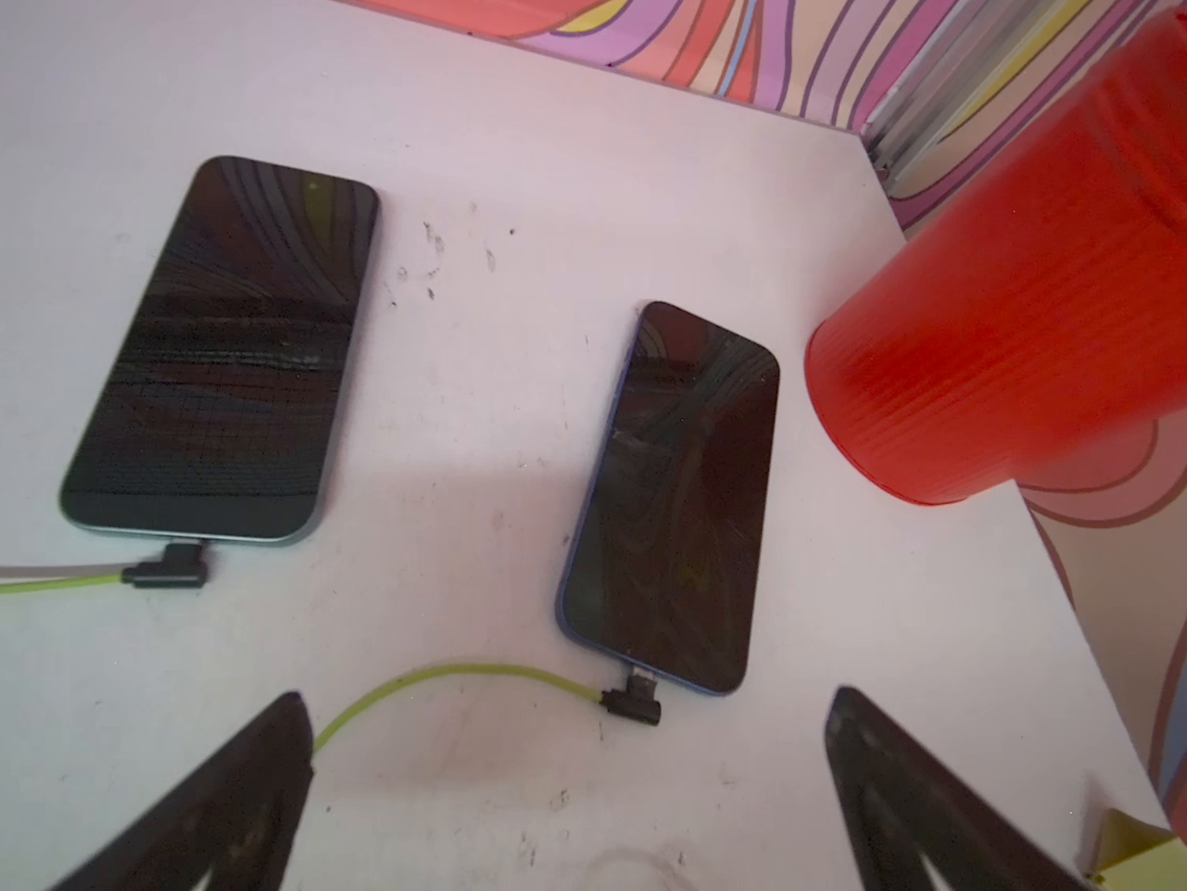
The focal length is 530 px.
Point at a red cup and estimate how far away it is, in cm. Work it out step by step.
Pixel: (1137, 269)
Opposite edges: (1031, 123), (1151, 417)
Apparent span = sqrt((1151 - 1031)**2 + (417 - 123)**2) = 318 px
Physical span ~ 10.1 cm
Distance from the camera = focal length * physical span / apparent span = 530 * 10.1 / 318 = 16.8 cm
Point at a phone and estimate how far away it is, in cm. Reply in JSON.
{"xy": [202, 452], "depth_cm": 17.0}
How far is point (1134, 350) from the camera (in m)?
0.166
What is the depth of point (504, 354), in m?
0.225
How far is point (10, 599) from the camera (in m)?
0.147
